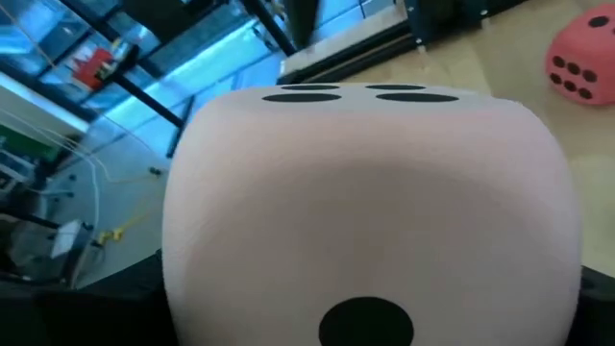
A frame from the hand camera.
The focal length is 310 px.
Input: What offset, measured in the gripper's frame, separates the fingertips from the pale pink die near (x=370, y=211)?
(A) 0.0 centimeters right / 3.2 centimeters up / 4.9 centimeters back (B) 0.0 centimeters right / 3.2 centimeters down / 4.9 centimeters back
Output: A
